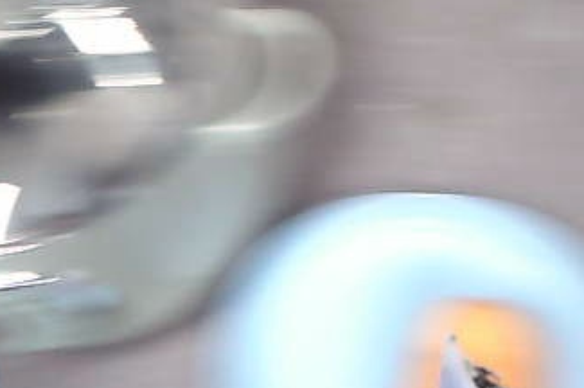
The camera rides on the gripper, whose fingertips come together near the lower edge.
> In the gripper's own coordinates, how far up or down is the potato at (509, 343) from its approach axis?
Down by 101 mm.
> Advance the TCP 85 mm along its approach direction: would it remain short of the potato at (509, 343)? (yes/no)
Yes.
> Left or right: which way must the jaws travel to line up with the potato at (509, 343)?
Right.
